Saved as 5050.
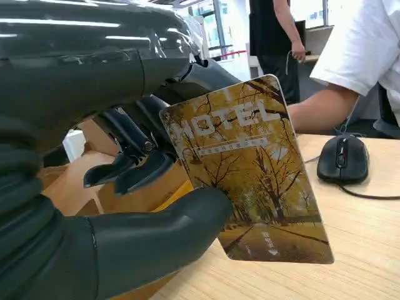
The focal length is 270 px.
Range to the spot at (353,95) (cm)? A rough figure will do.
That's 60cm.
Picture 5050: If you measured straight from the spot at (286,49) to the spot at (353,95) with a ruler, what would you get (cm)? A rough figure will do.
About 136cm.
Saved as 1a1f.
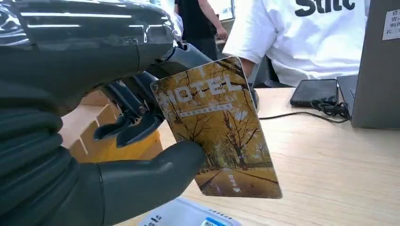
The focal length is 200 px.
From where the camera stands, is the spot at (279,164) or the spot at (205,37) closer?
The spot at (279,164) sits closer.
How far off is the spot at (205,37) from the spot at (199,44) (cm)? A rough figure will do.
~9cm
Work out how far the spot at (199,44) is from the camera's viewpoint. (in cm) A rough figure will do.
It's about 197cm away.
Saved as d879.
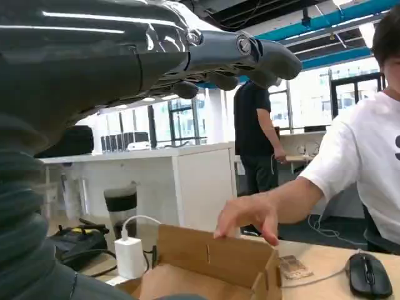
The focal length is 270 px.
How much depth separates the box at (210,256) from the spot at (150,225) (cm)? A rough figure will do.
It's 54cm farther away.
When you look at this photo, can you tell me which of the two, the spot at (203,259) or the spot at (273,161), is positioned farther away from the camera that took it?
The spot at (273,161) is further.
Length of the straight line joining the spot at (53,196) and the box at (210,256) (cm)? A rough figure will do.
They're about 102cm apart.
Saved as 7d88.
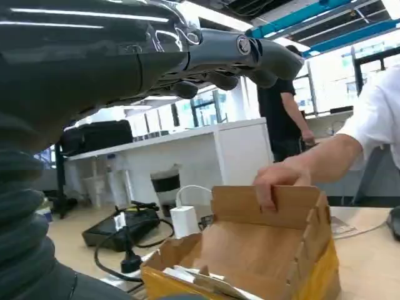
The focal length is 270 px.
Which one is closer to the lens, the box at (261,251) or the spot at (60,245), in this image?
The box at (261,251), it seems.
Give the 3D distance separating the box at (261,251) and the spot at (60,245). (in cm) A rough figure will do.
Close to 69cm.
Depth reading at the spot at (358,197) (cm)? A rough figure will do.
I'd say 272cm.
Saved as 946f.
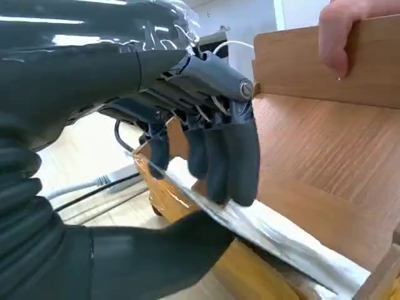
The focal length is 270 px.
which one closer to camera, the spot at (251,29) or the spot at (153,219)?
It looks like the spot at (153,219) is nearer.
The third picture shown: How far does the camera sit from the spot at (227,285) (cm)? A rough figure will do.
The camera is 32cm from the spot at (227,285).
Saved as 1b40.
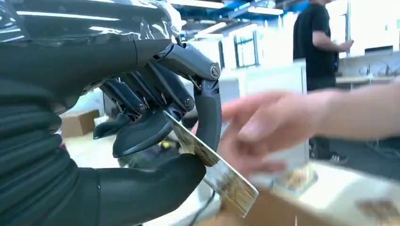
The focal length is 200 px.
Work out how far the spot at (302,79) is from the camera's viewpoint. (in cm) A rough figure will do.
Somewhere near 46cm.
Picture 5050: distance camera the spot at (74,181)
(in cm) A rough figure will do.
Somewhere near 29cm.
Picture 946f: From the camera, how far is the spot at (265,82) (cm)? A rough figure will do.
The depth is 28cm.
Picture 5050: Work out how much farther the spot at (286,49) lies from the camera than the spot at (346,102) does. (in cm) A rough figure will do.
By about 121cm.
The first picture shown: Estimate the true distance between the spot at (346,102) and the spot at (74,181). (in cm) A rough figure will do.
Roughly 58cm.
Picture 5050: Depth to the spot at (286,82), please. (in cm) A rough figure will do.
About 192cm.
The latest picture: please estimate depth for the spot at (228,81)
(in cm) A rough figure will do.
It's 38cm away.
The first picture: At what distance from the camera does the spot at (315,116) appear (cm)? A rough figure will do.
Looks like 60cm.
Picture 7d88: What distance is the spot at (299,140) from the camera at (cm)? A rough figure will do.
That's 208cm.
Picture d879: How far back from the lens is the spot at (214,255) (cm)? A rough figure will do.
Roughly 34cm.
